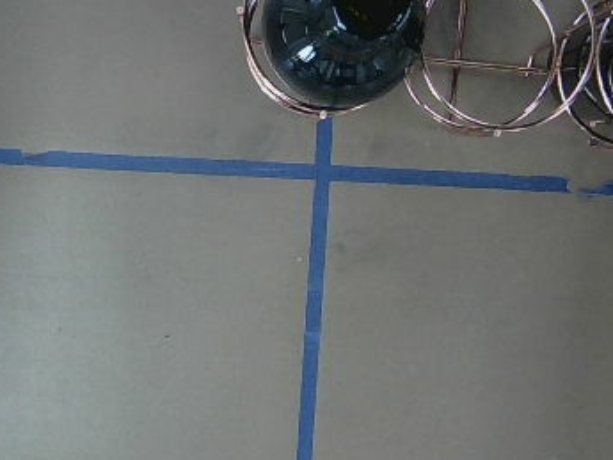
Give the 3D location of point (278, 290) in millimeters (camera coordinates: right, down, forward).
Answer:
(-18, 38, 526)

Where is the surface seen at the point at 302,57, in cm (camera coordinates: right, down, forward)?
(-0.2, -7.2, 34.1)

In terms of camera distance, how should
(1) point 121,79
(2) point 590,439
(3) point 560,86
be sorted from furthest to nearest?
(2) point 590,439 → (1) point 121,79 → (3) point 560,86

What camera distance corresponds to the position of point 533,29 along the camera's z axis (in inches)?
20.17

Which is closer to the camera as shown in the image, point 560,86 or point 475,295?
point 560,86

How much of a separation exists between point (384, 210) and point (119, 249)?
0.170 meters

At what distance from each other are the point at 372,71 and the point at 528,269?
23.8 cm

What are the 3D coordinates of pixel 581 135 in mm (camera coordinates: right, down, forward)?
(173, -59, 521)

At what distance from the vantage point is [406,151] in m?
0.519

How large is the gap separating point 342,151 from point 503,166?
102 mm

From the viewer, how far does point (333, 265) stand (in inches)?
20.68

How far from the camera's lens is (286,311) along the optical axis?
0.528 metres

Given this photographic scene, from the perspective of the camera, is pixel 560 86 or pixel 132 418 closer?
pixel 560 86

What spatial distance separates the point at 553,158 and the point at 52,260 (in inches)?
12.74

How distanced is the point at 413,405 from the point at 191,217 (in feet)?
0.613

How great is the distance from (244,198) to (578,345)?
233 millimetres

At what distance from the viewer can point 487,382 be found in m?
0.537

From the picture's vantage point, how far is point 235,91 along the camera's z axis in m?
0.511

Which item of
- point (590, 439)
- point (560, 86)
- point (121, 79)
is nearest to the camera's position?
point (560, 86)

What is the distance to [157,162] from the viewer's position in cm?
51.4

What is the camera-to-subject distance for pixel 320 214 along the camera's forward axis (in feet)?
1.711

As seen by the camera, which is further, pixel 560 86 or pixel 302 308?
pixel 302 308

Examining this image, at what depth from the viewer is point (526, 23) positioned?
512 mm
